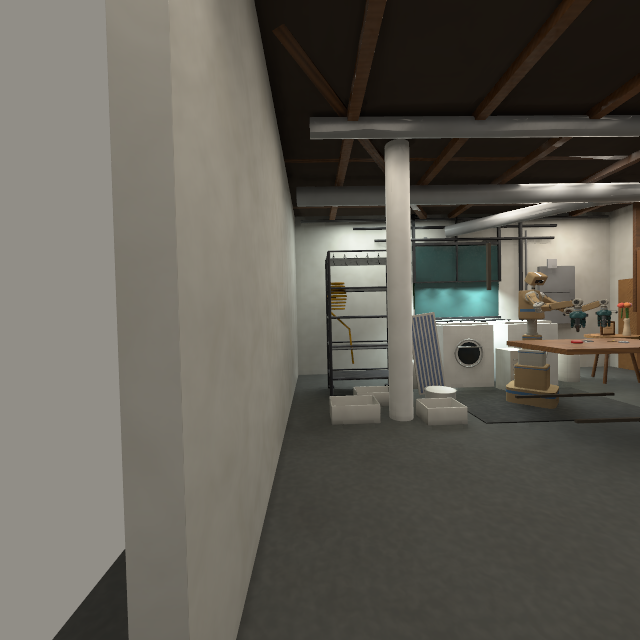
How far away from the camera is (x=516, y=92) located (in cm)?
257.8

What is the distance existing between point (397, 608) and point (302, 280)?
4.99 m

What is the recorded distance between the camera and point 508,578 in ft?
4.27

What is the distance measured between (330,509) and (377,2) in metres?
2.98

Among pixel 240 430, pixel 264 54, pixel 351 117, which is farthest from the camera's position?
pixel 351 117

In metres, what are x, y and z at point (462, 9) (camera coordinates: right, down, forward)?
(0.888, -1.934, 1.857)

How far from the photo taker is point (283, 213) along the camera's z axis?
11.125ft

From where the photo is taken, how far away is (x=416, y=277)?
5777 millimetres

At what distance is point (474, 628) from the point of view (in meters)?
1.10

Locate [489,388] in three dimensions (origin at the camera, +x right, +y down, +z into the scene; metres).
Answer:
(2.539, 1.026, 4.464)

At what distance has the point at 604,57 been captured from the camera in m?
2.24

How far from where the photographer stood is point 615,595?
121.5cm

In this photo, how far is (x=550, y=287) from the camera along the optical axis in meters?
5.79

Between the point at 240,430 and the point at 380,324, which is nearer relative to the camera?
the point at 240,430

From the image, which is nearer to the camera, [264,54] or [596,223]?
[264,54]

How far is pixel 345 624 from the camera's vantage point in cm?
112.6

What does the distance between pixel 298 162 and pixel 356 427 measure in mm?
3178

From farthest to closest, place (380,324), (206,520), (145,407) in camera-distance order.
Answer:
(380,324) → (206,520) → (145,407)

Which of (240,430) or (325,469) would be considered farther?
(325,469)

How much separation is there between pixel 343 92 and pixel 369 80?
236mm

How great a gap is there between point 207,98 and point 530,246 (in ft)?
21.99

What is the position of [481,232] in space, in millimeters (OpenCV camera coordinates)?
(3150, -1707, 5814)

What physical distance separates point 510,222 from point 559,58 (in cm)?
327.9
